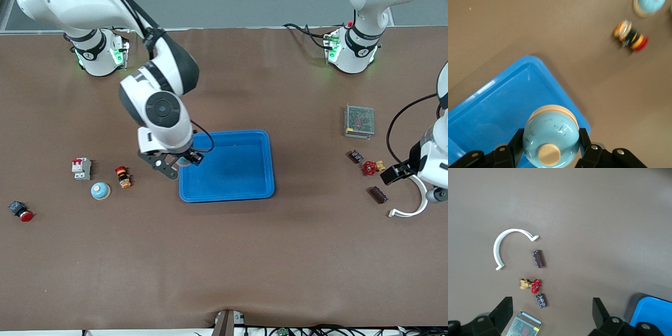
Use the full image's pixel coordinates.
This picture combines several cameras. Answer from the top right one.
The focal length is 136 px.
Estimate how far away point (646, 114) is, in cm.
39.7
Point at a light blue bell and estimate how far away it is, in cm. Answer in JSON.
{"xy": [551, 137], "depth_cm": 11.7}
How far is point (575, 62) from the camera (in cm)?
34.0
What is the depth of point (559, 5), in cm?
30.7
